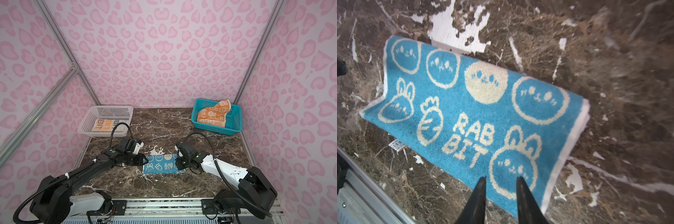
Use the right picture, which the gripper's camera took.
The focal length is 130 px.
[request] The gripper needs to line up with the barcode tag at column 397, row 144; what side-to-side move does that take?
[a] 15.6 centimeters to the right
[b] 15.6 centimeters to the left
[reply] b
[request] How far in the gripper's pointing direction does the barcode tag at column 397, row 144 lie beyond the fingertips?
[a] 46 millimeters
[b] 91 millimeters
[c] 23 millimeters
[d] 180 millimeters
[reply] b
